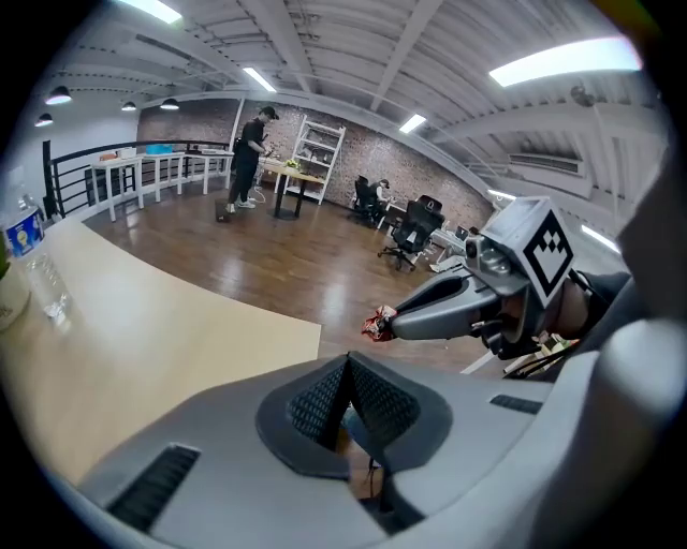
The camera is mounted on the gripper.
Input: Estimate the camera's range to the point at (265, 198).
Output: approx. 302 cm
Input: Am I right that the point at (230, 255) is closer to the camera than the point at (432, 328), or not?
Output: no
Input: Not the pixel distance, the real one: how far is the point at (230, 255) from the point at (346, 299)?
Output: approx. 117 cm
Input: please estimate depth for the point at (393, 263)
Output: approx. 251 cm
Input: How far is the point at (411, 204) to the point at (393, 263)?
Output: approx. 95 cm
